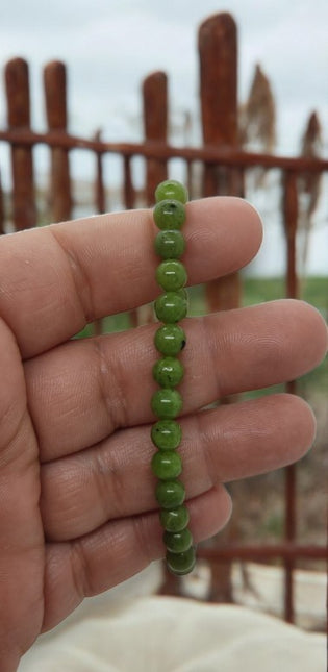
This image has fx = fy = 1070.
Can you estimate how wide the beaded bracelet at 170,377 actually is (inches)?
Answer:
approx. 0.3 inches
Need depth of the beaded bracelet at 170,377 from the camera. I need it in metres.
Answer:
approx. 0.268 metres
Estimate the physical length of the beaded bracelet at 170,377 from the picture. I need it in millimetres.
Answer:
approx. 98 millimetres
